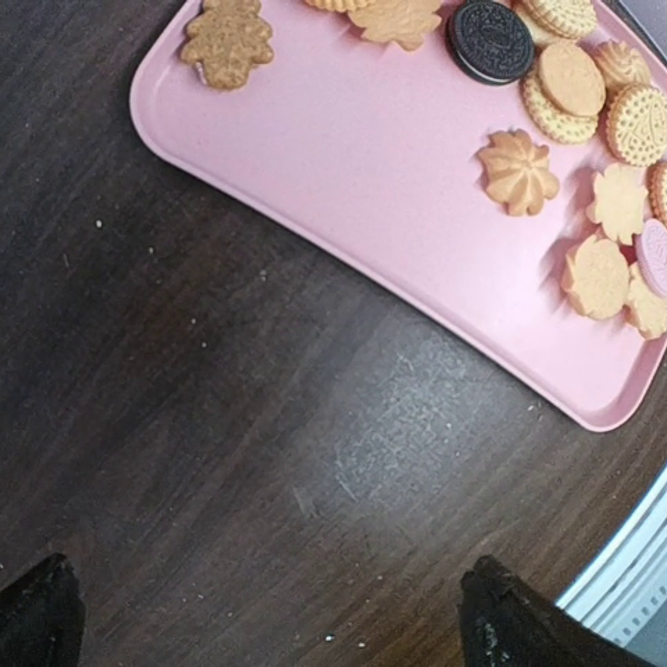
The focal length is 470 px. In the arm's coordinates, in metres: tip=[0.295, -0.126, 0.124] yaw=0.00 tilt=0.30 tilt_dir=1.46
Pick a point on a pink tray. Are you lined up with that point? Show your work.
Pink tray: at (352, 138)
Going straight down, the gripper lands at: (262, 432)
Error right in the picture ≈ 0.039 m
Error up in the picture ≈ 0.132 m
Picture right, in the arm's axes = (cos(yaw), sin(yaw)) = (cos(0.00), sin(0.00)) = (1.000, 0.000)
Picture up, in the arm's axes = (-sin(yaw), cos(yaw)) = (0.000, 1.000)
Move = error right × picture right + error up × picture up = 0.039 × (1.000, 0.000) + 0.132 × (0.000, 1.000) = (0.039, 0.132) m
Target = tip + move = (0.295, -0.126) + (0.039, 0.132) = (0.334, 0.006) m
Length of the move = √(0.039² + 0.132²) = 0.138 m
Lined up (within 0.02 m)? 0.138 ≥ 0.02, so no
